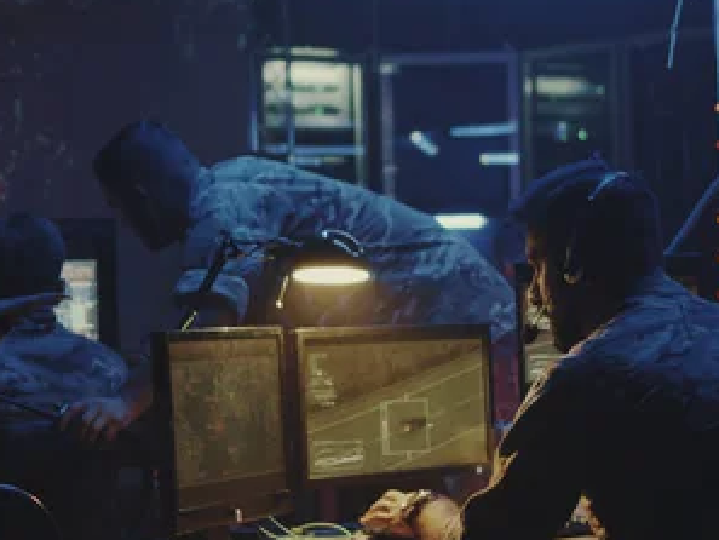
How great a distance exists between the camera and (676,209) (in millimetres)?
9828

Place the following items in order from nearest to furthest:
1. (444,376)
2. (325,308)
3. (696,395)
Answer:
(696,395), (444,376), (325,308)

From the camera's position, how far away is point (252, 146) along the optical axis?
7.08 meters

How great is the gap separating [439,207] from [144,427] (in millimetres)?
7084

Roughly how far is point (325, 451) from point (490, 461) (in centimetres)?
45

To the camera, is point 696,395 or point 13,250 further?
point 13,250

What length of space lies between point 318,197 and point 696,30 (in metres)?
5.42

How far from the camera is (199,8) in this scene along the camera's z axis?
6870 millimetres

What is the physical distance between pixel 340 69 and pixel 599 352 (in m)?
7.42

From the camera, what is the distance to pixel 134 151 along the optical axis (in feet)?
14.8

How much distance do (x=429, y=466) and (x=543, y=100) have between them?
6.86 meters

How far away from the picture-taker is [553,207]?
3.05m

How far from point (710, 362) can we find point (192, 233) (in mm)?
1701

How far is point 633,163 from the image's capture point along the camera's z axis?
33.3 feet

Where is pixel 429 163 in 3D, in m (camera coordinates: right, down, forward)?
(0.42, -0.64, 11.09)

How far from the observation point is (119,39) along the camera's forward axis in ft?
22.1

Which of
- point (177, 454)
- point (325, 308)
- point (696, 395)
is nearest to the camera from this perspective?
point (696, 395)

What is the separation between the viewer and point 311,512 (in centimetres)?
438

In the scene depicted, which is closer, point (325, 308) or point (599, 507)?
point (599, 507)

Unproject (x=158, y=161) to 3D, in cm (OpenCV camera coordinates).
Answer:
(-49, -27, 451)

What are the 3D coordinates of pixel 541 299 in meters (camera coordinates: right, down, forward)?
(0.31, 0.05, 3.15)

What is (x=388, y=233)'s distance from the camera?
4815 millimetres

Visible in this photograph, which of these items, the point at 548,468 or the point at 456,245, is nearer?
the point at 548,468
